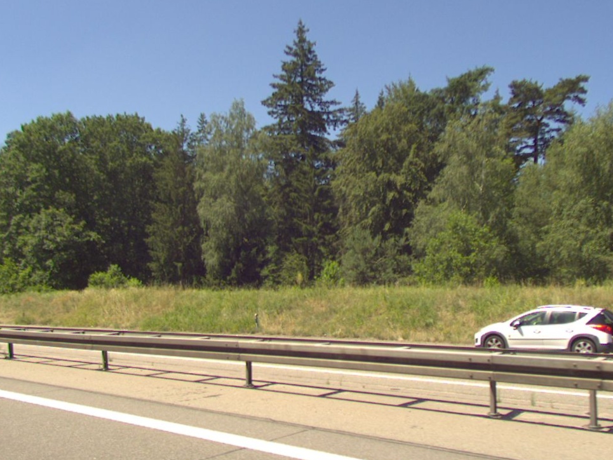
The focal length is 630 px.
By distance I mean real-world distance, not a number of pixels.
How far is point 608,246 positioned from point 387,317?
15.4 metres

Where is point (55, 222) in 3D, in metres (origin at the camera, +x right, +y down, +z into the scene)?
(-30.97, -0.96, 77.14)

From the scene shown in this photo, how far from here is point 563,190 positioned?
138 feet

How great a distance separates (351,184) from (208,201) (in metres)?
15.1

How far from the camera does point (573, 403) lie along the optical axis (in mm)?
8096

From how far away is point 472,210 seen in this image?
147 ft

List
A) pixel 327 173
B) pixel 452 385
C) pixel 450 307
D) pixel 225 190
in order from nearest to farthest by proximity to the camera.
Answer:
pixel 452 385
pixel 450 307
pixel 225 190
pixel 327 173

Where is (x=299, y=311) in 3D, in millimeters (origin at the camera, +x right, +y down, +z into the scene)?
(-436, 4565, 36174)

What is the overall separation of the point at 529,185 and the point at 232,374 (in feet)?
136

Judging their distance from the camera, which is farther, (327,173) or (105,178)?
(105,178)

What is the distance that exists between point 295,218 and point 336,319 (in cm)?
3045

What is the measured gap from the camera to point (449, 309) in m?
30.5

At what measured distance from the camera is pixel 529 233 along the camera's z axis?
159 feet

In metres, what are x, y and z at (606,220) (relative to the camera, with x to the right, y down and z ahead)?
(18.53, -0.50, 40.38)

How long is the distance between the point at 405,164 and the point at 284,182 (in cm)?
1682

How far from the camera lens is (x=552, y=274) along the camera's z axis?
44.0m

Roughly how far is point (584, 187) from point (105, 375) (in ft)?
117

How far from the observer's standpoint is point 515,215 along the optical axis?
49.0m

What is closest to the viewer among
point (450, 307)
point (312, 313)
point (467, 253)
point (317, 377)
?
point (317, 377)

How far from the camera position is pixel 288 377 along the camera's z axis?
1117 cm

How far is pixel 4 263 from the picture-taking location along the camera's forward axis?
76.1 meters

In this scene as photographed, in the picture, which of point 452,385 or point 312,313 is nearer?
point 452,385

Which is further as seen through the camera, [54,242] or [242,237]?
[54,242]
